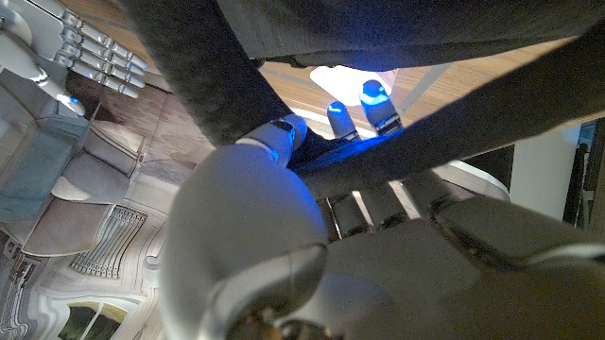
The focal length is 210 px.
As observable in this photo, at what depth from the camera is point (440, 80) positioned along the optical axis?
0.315 m

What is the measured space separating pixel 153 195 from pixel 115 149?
0.166 meters

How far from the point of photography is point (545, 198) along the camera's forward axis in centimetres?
124.6

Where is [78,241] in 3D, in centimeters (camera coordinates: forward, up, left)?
(61.3, -16.4, 65.6)

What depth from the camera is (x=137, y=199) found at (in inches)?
25.26

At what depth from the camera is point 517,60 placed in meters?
0.245

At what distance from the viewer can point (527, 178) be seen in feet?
4.131

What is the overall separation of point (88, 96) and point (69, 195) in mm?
296

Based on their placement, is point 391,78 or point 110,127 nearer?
point 391,78

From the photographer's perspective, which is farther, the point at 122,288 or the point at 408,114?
the point at 122,288

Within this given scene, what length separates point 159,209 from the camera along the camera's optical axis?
638mm

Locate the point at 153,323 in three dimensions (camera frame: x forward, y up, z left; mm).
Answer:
(623, -391, 445)

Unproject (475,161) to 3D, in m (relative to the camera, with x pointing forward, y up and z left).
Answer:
(0.543, 0.046, -0.444)

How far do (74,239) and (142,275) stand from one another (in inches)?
8.73

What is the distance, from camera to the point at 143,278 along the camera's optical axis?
2.012ft

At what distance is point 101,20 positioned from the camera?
1.612 feet

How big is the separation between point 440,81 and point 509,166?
47.7cm

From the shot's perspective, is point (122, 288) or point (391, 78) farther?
point (122, 288)

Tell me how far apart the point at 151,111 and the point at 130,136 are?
0.091 metres

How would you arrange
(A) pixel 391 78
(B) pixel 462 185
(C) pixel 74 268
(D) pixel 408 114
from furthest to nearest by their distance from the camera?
(C) pixel 74 268 → (B) pixel 462 185 → (D) pixel 408 114 → (A) pixel 391 78

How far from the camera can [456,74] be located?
293 millimetres

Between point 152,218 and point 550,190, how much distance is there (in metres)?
2.018

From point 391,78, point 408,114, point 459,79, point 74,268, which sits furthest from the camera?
point 74,268
